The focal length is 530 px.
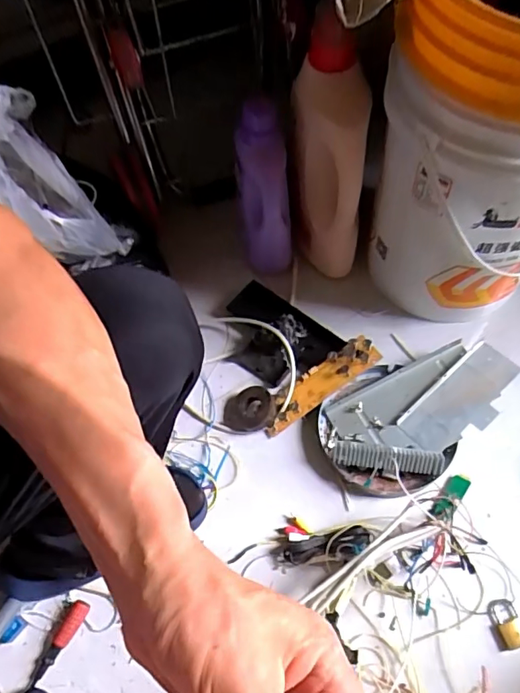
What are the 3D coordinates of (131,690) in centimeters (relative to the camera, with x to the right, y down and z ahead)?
(-15.9, 42.6, 61.2)

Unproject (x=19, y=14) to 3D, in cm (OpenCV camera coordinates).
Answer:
(-35.3, -48.3, 84.3)

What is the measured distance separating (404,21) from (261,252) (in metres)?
0.418

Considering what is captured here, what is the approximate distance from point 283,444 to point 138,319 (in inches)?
17.87

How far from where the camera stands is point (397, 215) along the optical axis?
762 mm

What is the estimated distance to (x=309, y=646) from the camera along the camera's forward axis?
0.225 metres

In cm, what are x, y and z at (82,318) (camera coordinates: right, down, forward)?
(-10.2, -1.5, 30.9)

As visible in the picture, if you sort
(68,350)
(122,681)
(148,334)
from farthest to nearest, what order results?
1. (122,681)
2. (148,334)
3. (68,350)

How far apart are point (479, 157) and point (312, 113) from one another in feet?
0.863

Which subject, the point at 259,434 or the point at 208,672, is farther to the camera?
the point at 259,434

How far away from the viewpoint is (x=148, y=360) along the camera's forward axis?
36.6 centimetres

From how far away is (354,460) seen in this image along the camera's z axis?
729 mm

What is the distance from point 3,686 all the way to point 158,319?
558 mm

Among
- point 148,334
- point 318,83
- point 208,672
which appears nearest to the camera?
point 208,672

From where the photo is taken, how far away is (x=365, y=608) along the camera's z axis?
2.128 ft

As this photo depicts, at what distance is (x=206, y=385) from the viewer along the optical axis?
2.683ft

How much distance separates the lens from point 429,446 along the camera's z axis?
2.426 ft

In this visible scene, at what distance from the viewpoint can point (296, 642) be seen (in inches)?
8.87

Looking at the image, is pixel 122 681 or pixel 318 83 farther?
pixel 318 83

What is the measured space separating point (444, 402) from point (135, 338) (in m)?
0.546

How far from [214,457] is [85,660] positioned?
0.309m

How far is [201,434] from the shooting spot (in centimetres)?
77.9
